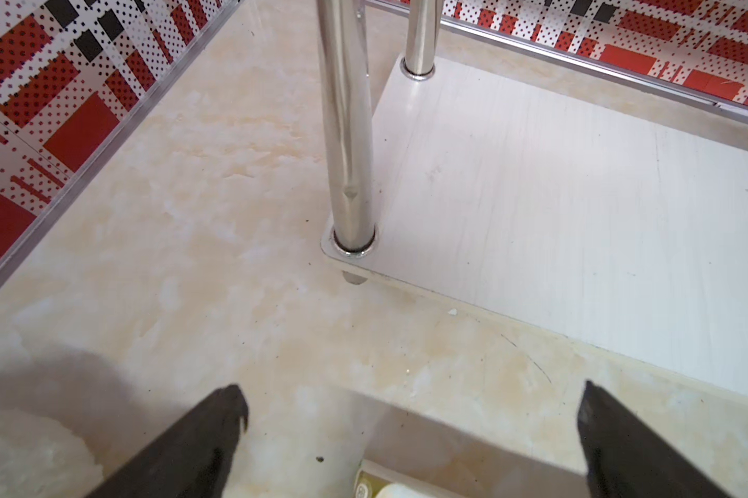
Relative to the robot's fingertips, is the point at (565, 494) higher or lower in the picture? lower
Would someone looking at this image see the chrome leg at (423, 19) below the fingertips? no
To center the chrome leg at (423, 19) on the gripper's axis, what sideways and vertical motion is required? right 1.3 centimetres; up 8.6 centimetres
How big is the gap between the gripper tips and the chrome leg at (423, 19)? 24.7 centimetres
